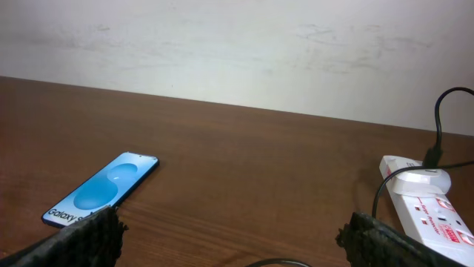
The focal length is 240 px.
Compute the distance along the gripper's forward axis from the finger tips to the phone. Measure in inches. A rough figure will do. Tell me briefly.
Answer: 8 inches more.
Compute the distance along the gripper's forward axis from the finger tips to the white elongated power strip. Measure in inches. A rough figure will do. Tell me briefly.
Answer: 5 inches more.
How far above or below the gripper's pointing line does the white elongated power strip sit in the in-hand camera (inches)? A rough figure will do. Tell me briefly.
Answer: Should be 6 inches down.
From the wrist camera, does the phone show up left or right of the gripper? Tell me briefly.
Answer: Going by the photo, left.
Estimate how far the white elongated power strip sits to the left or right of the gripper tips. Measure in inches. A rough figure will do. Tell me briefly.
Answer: Approximately 9 inches to the right.
